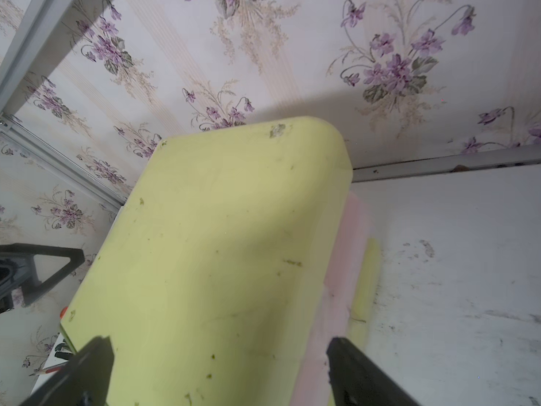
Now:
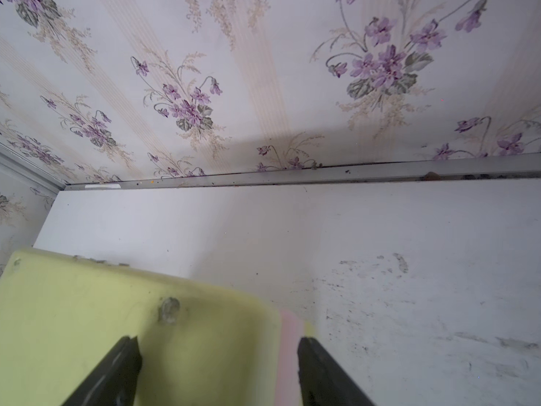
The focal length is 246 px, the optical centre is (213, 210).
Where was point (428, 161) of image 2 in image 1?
[456, 155]
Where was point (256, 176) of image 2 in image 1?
hidden
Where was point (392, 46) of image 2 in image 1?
[397, 55]
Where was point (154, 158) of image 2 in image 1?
hidden
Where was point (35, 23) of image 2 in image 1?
[116, 72]
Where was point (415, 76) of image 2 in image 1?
[424, 77]
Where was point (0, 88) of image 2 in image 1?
[86, 122]
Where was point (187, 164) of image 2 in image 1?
hidden
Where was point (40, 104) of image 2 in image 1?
[113, 133]
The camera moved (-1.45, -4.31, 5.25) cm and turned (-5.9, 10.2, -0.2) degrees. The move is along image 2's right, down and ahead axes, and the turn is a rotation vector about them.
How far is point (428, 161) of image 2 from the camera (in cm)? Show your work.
In image 1: (456, 155)
Lens distortion: small
Corrected for the turn = (456, 155) rotated by (5.9, -10.2, 0.2) degrees = (387, 138)
Shift in x = 387 - 428 = -41 px
Pixels from centre = 387 - 213 = 174 px
Depth = (focal length * move right - pixels from centre * move ahead) / shift = (246 * (-1.45) - 174 * 5.25) / (-41) = (-356.7 - 913.5) / (-41) = -1270.2 / (-41) = 31.0 cm
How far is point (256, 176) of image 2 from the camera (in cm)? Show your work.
In image 1: hidden, so can't triangulate
Depth by eye: about 40.8 cm
